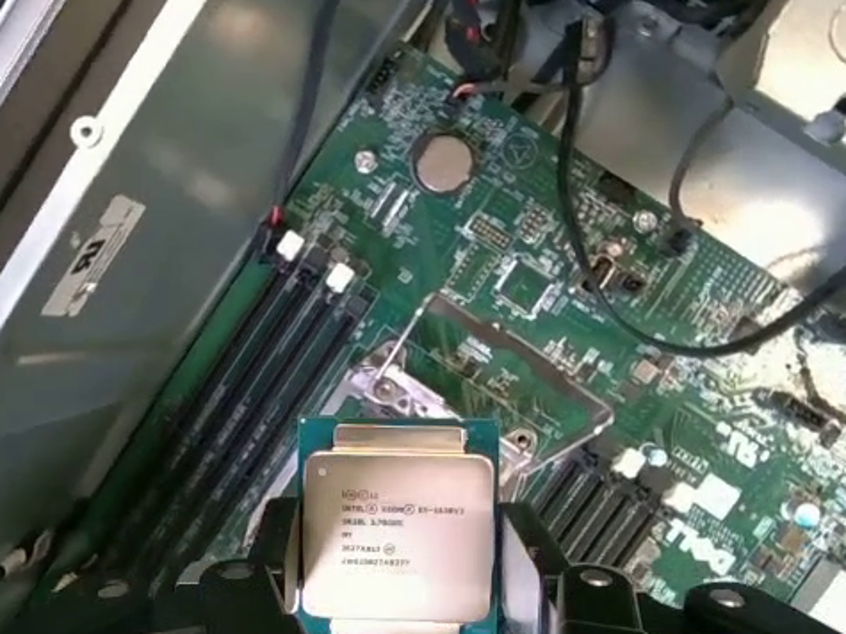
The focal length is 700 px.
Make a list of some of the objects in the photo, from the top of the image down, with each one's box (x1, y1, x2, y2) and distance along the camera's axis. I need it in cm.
1. black RAM slot: [139, 290, 331, 568], 26.4 cm
2. black RAM slot: [162, 315, 356, 577], 26.2 cm
3. black RAM slot: [561, 486, 632, 563], 24.9 cm

